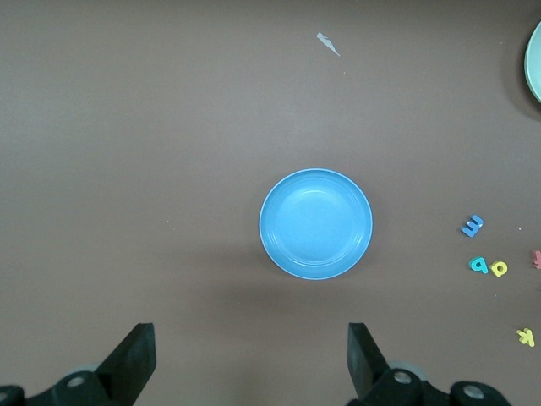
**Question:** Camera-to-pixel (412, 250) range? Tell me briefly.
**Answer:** Looks like 59.5cm.

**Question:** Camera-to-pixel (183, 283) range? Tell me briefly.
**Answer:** Looks like 61.8cm.

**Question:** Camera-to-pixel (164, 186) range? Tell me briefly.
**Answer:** Looks like 60.3cm.

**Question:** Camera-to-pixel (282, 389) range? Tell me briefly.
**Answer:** Looks like 62.9cm.

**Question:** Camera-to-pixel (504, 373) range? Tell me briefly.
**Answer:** Looks like 60.9cm.

